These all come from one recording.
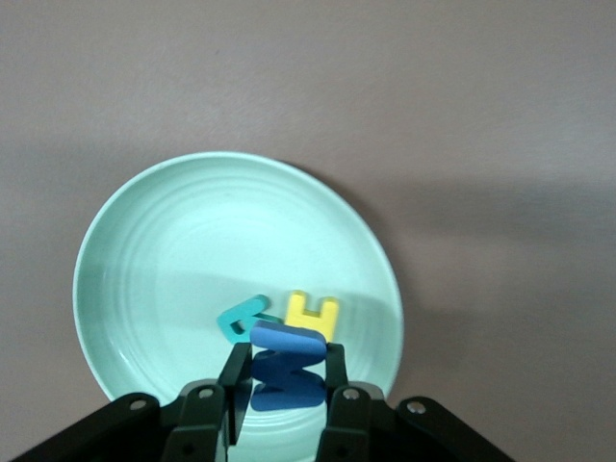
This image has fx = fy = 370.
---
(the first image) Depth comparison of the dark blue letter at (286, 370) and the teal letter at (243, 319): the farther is the teal letter.
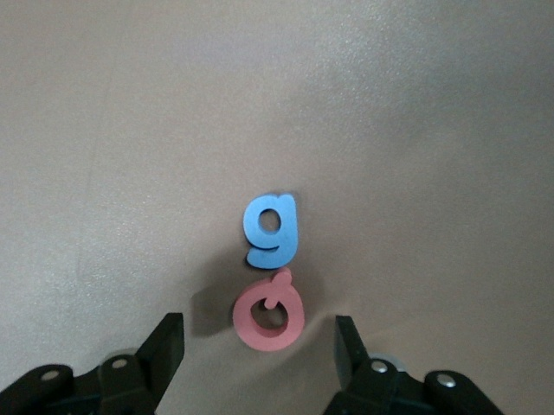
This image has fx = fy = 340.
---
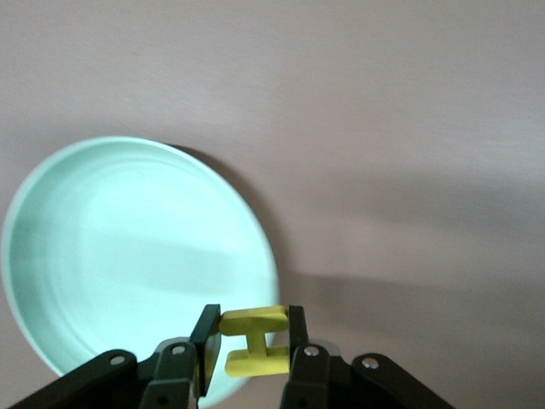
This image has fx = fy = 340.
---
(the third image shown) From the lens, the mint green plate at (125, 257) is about 0.250 meters away.
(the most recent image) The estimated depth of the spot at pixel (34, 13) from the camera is 0.234 meters.
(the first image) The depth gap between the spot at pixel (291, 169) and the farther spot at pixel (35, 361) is 0.081 meters.
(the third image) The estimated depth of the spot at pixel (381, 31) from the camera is 0.204 meters.
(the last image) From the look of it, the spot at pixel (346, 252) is 0.228 meters from the camera.
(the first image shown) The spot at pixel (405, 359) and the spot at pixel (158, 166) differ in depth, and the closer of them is the spot at pixel (158, 166).
